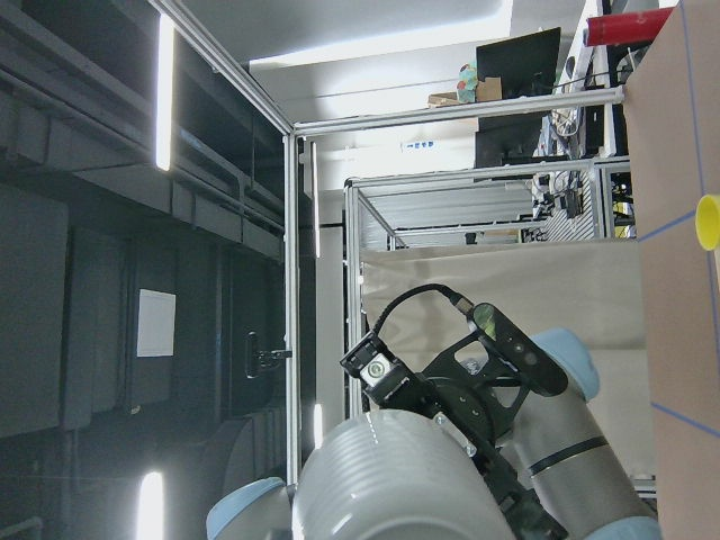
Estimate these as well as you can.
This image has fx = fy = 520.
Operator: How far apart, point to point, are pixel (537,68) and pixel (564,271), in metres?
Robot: Somewhere around 0.871 m.
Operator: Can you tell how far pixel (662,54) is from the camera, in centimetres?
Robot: The depth is 108.1 cm.
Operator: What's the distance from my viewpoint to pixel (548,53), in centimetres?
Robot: Its depth is about 206.5 cm.
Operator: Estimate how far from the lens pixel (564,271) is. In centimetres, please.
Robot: Maybe 185.4 cm.
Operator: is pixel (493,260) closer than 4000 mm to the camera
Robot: Yes.
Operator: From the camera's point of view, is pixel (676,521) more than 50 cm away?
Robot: Yes.
